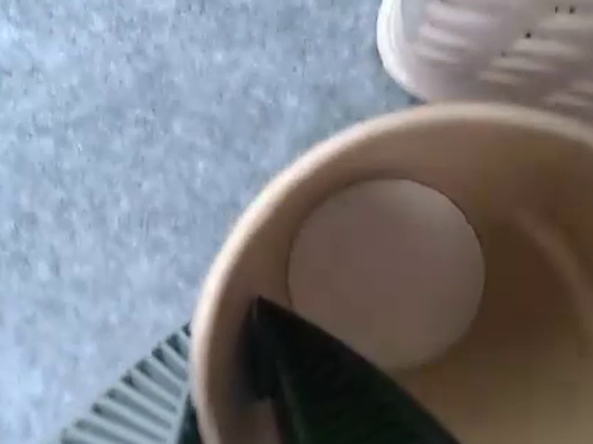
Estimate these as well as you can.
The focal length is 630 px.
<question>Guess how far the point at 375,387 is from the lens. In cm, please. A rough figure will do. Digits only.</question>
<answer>10</answer>
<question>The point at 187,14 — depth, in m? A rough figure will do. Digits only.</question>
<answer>0.18</answer>
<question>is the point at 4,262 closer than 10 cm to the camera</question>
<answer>no</answer>
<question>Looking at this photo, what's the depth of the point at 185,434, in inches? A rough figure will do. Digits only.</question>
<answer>4</answer>
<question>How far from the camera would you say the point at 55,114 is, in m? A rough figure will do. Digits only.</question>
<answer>0.18</answer>
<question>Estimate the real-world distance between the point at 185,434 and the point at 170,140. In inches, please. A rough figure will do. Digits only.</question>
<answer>4</answer>
